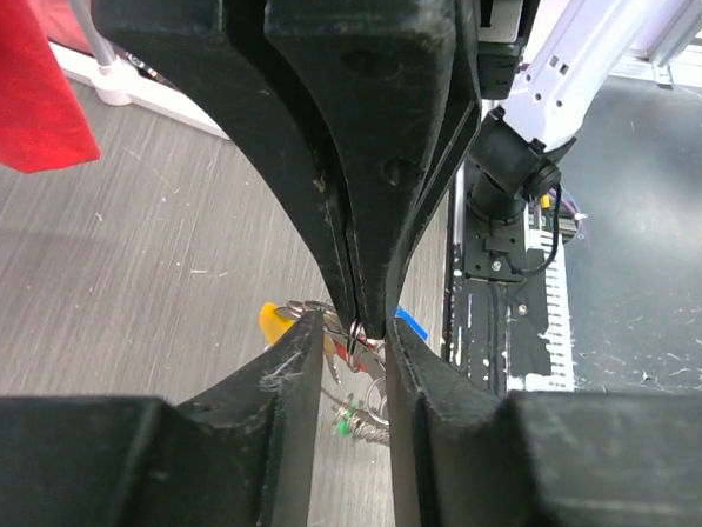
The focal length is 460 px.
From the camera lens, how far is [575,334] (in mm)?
481

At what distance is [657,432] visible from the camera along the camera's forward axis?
33 millimetres

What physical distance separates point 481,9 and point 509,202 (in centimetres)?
42.5

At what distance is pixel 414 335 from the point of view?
0.119 meters

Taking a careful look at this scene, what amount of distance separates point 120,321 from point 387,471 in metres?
0.302

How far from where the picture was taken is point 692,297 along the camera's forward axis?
50.5 cm

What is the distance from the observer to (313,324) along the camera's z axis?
0.131 m

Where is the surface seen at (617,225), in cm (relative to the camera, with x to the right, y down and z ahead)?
(32.0, -4.6, 54.3)

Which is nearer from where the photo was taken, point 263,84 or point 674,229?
point 263,84

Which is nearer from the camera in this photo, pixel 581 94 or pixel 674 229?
pixel 581 94

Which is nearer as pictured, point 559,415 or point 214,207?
point 559,415

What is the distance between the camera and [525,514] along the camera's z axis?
34mm

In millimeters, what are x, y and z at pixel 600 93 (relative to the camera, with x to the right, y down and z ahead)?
(350, -238, 638)

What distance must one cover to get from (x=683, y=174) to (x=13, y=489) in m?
0.722

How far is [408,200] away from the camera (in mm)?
97

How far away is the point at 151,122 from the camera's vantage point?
581 millimetres

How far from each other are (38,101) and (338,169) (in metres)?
0.352
